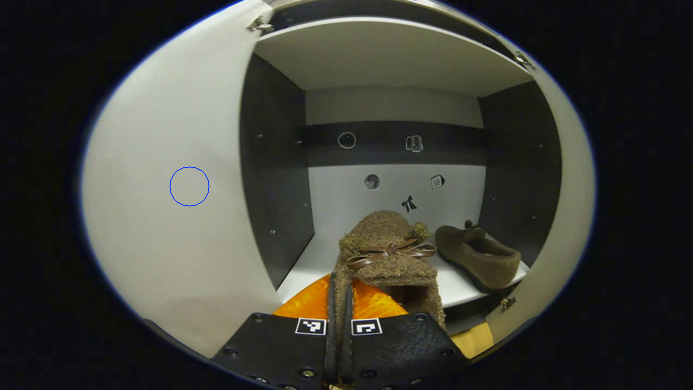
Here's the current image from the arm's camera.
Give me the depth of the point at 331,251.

38.9 cm, roughly.

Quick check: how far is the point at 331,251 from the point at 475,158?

Straight line: 47.4 cm.

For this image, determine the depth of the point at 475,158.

Looks like 36.6 cm.

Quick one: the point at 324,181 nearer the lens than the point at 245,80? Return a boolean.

false

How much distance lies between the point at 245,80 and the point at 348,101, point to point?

About 28.9 cm.

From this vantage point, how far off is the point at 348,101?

Maybe 37.0 cm.

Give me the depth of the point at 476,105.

Close to 32.1 cm.

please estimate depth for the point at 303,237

I'd say 38.3 cm.

